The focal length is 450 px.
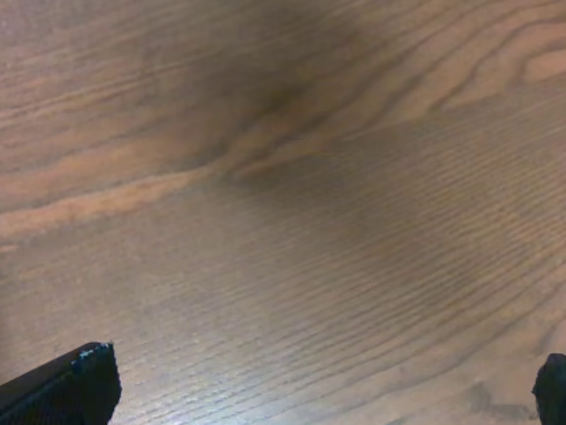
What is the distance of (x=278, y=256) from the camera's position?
11.36 inches

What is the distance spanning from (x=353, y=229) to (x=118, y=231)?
0.490ft

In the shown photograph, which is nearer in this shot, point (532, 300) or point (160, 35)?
point (532, 300)

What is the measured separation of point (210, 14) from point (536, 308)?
0.991ft

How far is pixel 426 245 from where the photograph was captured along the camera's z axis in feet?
0.959

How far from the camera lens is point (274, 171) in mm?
299

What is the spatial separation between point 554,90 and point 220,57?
0.245 metres

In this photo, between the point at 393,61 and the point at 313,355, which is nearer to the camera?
the point at 313,355

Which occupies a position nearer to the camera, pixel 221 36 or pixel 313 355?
pixel 313 355

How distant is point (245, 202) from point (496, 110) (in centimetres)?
19.2

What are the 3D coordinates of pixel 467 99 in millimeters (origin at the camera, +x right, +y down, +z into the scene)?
(134, -81, 313)

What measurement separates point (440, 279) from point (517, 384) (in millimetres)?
85

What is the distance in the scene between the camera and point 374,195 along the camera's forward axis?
298 mm

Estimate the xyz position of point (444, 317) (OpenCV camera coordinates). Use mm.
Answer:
(106, 69, 284)

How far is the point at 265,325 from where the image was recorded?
0.280 m

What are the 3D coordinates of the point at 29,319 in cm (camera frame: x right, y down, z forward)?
(-15.1, 6.4, 27.8)

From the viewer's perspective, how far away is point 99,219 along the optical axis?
29.0 cm

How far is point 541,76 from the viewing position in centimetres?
31.8

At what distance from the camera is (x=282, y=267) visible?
0.287 meters

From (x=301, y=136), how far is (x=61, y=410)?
24.4 cm

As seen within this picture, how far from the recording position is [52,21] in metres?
0.312
